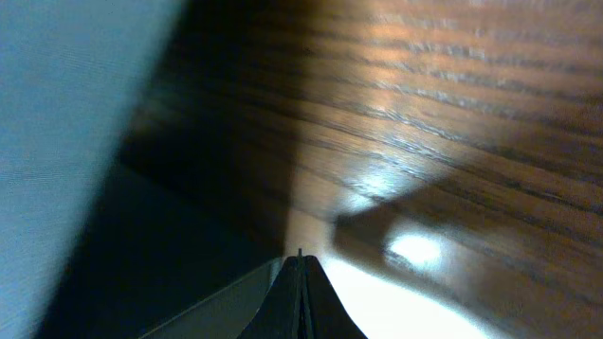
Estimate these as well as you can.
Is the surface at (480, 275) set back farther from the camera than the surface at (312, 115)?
no

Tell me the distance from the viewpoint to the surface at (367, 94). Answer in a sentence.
The depth is 0.09m.

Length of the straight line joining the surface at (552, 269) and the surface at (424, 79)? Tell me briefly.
0.05m or so.

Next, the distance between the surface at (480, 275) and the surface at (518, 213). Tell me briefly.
Approximately 0.02m.

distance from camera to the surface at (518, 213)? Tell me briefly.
0.07m or so.

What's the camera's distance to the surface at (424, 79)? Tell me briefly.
Roughly 0.08m from the viewpoint.

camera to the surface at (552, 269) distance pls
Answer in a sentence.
I'd estimate 0.07m.

